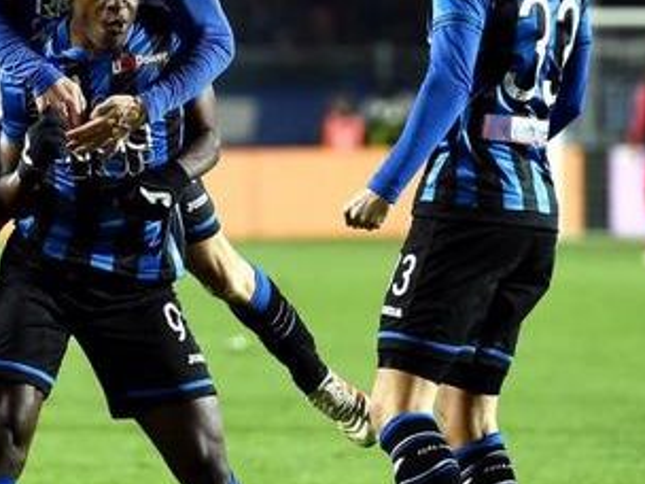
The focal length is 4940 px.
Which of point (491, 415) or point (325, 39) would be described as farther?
point (325, 39)

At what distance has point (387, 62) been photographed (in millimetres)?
61418

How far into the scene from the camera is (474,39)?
12727 millimetres

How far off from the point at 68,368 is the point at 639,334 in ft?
16.7

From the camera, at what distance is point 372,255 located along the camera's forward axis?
172 ft

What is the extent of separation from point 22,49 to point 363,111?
158 feet

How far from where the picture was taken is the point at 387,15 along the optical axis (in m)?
70.6

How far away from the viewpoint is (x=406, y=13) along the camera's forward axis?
70304 millimetres

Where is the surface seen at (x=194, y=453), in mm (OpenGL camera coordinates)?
(-333, -548, -12828)

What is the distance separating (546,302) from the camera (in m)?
40.1

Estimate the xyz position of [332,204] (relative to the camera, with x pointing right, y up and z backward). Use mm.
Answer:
(113, 438, -58281)

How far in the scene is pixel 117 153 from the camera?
41.4ft

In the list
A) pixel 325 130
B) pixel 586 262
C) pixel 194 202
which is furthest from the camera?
pixel 325 130

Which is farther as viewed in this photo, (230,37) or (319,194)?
(319,194)

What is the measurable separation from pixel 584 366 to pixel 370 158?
1062 inches

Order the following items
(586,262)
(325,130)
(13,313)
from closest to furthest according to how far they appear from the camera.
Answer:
(13,313) → (586,262) → (325,130)

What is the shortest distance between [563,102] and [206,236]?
5.64 ft

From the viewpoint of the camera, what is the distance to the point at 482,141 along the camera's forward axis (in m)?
13.3

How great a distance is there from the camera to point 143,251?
12.8 m

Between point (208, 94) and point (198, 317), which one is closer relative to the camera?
point (208, 94)

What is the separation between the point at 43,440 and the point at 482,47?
10678 mm

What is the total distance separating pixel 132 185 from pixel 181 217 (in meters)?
1.66

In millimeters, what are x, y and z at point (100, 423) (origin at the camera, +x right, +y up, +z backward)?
(-1130, -925, -25171)
